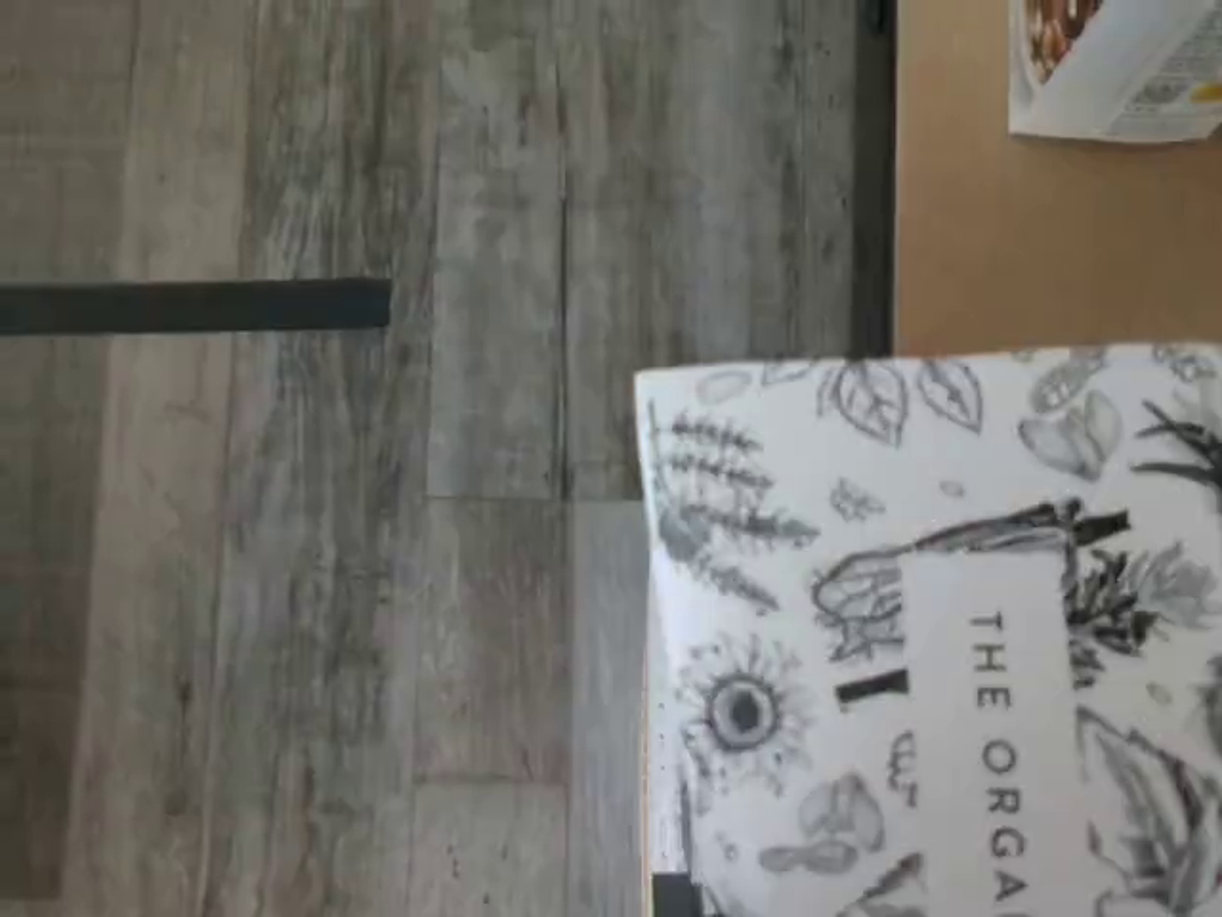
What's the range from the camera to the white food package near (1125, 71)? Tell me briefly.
Maybe 29.5 cm.
